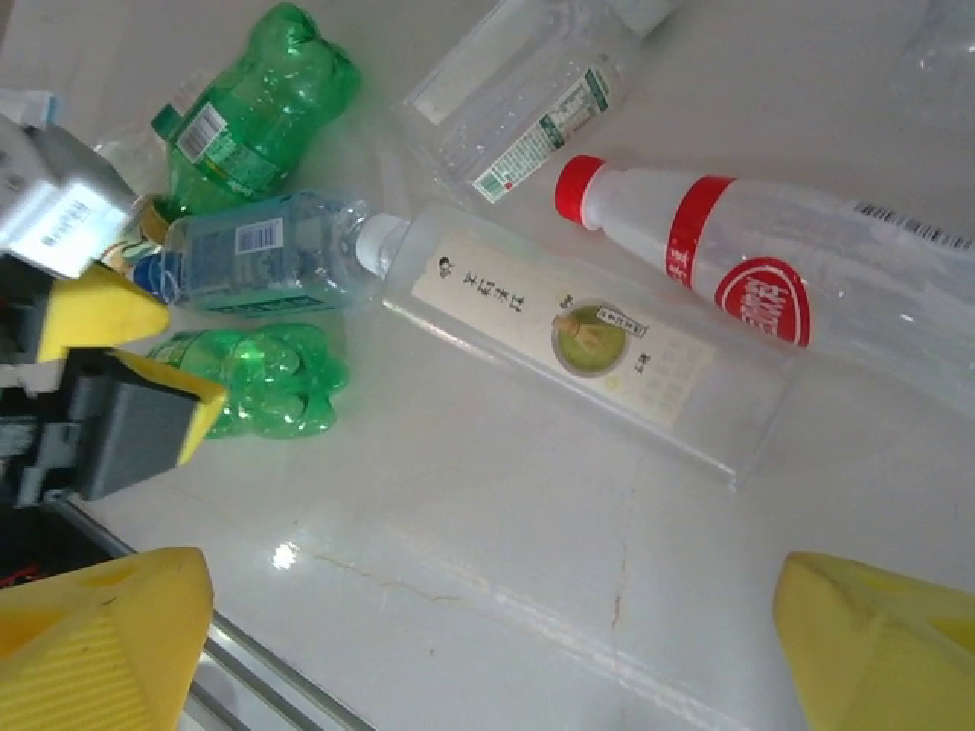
The blue-capped bottle near column 279, row 255 has a width of 6 centimeters.
The blue-capped bottle near column 279, row 255 appears at a camera distance of 30 centimeters.
